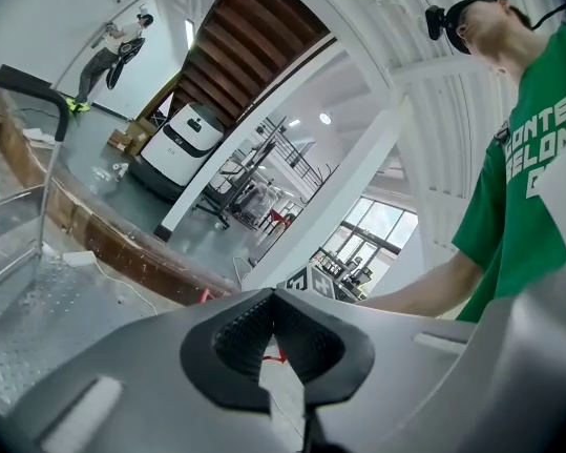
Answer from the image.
1. Estimate the camera's range to point (346, 185). In centimeters, please. Spell it out.
One hundred nineteen centimetres.
2. Tell me the distance from the viewpoint to point (174, 136). In centimeters, please. Spell it out.
One hundred twenty-three centimetres.
3. what is distance of point (399, 117) to the camera
In centimeters, please. Spell it out.
One hundred twenty centimetres.
4. What's the distance from my viewpoint to point (177, 86)? In centimeters, please. Spell it out.
One hundred seventy-one centimetres.
5. Work out how far point (186, 81) is from the camera's viewpoint. In centimeters, please. Spell it out.
One hundred sixty-six centimetres.
